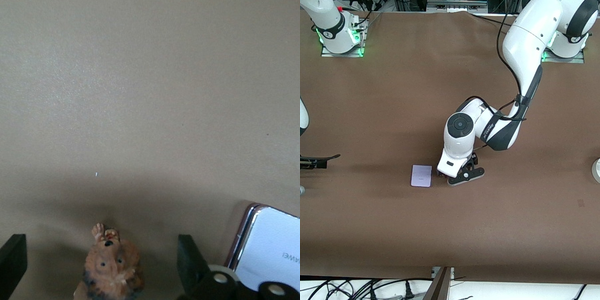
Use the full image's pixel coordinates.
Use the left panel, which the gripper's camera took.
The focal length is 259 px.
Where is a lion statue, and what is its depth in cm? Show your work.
Pixel: (107, 263)
Edge pixels: (85, 260), (143, 277)
Apparent size = sqrt((143 - 85)**2 + (277 - 260)**2) = 60 px
Actual size ~ 3.1 cm
Distance from the camera = focal length * actual size / apparent size = 259 * 3.1 / 60 = 13.4 cm
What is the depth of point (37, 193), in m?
0.191
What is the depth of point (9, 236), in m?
0.190
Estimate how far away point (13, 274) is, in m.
0.131
